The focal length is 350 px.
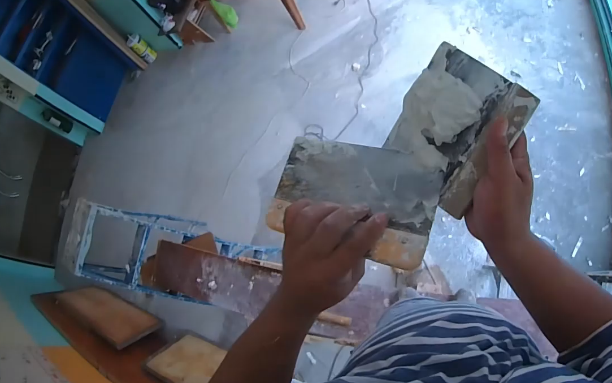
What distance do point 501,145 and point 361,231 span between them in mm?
157

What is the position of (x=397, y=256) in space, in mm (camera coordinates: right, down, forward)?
(86, 63, 321)

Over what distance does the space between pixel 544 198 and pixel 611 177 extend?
1.834 ft

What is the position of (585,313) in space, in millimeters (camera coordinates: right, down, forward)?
(299, 145, 272)

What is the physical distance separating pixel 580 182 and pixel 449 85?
7.280ft

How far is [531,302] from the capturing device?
311mm

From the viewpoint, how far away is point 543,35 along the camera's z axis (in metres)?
2.071

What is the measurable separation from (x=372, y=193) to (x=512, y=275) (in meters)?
0.177

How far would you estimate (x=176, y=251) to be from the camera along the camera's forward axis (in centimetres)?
167.4

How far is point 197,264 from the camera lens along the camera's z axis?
162.9 cm

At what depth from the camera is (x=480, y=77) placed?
11.47 inches

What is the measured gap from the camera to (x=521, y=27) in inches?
85.17

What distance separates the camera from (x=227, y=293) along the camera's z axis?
5.136ft

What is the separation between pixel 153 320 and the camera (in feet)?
8.846

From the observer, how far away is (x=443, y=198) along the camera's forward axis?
1.105 ft

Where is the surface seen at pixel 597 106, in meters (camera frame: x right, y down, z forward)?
(2.090, -0.596, 1.794)
